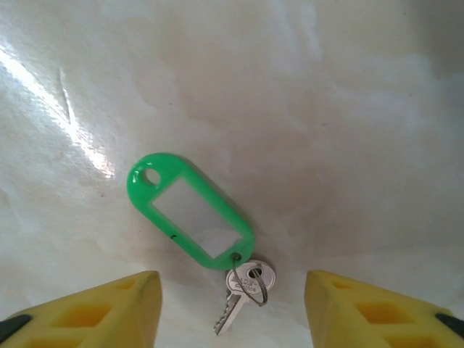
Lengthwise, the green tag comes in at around 2.0 inches.
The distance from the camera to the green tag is 3.6 inches.
